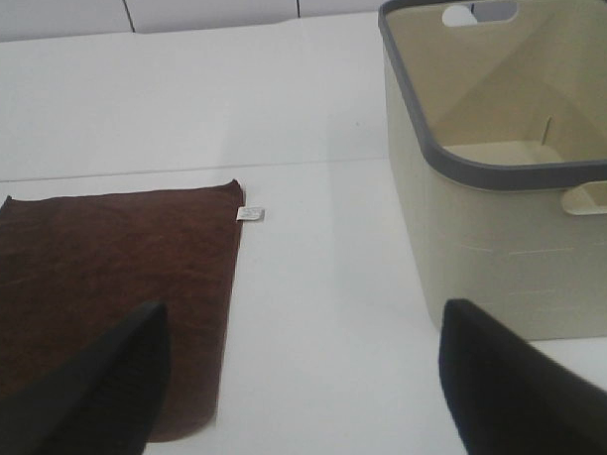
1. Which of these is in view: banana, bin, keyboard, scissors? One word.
Bin
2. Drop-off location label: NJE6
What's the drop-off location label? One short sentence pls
The drop-off location label is NJE6.
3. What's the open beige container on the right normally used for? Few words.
Holding or storing things
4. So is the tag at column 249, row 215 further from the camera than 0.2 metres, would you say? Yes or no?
yes
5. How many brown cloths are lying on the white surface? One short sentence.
There is one brown cloth.
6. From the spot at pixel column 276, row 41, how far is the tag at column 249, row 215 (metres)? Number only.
0.486
